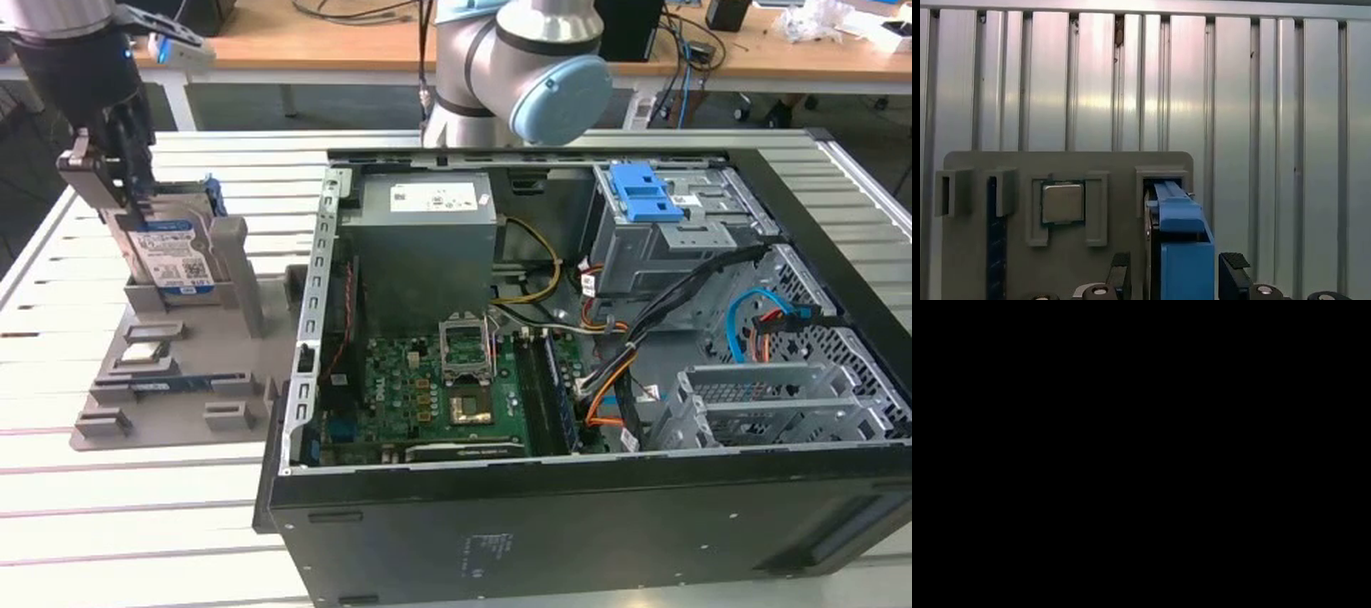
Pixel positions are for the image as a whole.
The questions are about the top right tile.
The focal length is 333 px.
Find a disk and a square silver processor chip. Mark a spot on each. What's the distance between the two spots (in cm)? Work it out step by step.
Disk: at (1185, 243), depth ~ 12.7 cm
Square silver processor chip: at (1062, 202), depth ~ 26.5 cm
Difference across the image ~ 8.6 cm
Depth difference = 26.5 - 12.7 = 13.8 cm
Total distance = sqrt(difference across the image**2 + depth difference**2) = sqrt(8.6**2 + 13.8**2) = 16.3 cm
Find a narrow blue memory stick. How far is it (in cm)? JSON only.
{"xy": [991, 251], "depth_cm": 25.0}
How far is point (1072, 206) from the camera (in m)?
0.27
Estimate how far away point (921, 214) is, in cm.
27.7
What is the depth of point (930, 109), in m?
0.28
